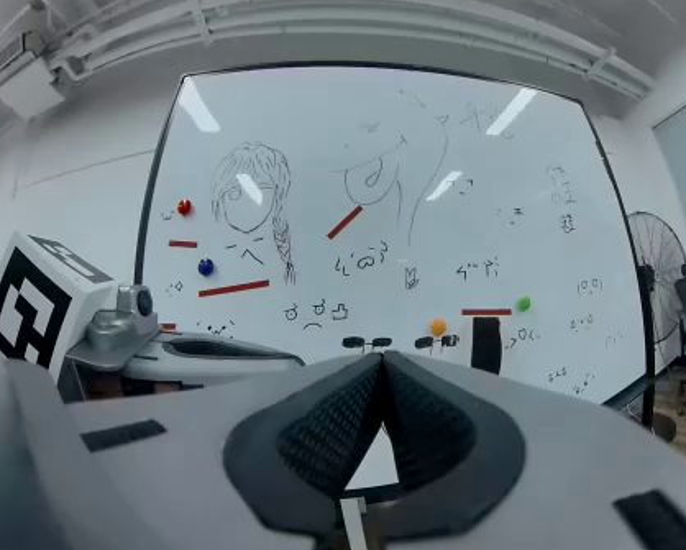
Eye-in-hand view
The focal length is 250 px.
Could you estimate how far pixel x=281, y=297 is from the camera? Measure in inches. Reply in plain English. -> The camera's distance to pixel x=281, y=297 comes out to 16.5 inches.
What's the range from the camera to pixel x=296, y=250? Measure in inches. Reply in plain English. -> The camera's distance to pixel x=296, y=250 comes out to 16.8 inches.
How far into the scene is pixel x=397, y=184, counting from the camera? Measure in inches. Reply in plain English. -> Seen from the camera, pixel x=397, y=184 lies at a depth of 17.1 inches.
is pixel x=258, y=224 closer than 9 inches to the camera -> no
What depth would a depth sensor at the camera report for pixel x=503, y=151? Measure in inches. Reply in plain English. -> The range from the camera to pixel x=503, y=151 is 17.3 inches.
